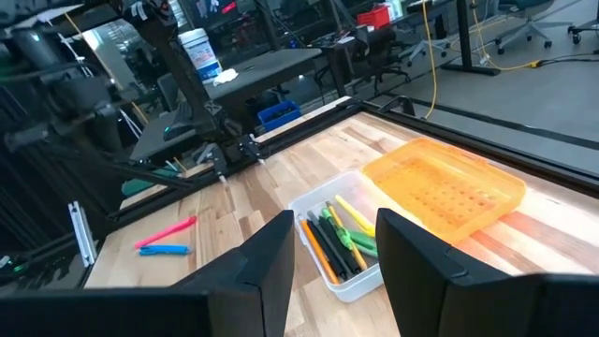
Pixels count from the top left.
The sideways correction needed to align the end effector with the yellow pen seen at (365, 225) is 7cm right.
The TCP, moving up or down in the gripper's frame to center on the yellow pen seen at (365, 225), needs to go 16cm down.
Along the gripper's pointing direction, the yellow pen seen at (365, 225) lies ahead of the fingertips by 26cm.
